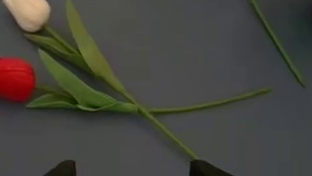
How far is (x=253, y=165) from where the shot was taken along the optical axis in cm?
33.7

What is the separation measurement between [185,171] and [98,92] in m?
0.110

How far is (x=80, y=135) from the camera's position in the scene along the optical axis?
0.273 metres

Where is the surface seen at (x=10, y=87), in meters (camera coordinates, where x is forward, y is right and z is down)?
(0.242, -0.116, -0.001)

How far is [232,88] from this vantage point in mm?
378

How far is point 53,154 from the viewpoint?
25.3 centimetres

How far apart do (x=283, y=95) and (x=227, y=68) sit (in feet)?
0.255

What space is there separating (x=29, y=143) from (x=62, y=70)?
6.7 cm

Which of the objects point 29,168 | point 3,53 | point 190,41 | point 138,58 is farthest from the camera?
point 190,41

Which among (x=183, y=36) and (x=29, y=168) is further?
(x=183, y=36)

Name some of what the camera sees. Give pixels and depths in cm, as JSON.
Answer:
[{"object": "red tulip", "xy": [7, 78], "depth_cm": 23.9}]

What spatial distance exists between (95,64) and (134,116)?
6.1 cm

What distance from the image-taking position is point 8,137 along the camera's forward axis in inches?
9.60

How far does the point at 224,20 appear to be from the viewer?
0.431 metres

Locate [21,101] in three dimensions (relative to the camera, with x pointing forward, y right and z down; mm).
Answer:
(258, -114, 11)

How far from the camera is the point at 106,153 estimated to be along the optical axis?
27.4cm

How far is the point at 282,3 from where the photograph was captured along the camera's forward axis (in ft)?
1.645

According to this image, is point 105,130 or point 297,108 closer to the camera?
point 105,130
